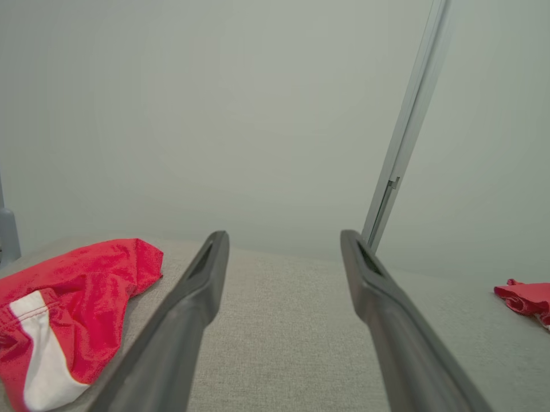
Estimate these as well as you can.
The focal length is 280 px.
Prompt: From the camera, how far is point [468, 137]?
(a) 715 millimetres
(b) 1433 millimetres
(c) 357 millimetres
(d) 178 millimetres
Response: (a)

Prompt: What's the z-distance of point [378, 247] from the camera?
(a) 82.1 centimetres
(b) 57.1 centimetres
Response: (a)

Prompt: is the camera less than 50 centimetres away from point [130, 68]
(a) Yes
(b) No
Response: (b)

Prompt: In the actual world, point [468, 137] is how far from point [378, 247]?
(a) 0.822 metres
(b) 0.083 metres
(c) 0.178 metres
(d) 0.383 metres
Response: (d)

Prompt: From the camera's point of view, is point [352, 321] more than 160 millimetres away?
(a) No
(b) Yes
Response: (b)

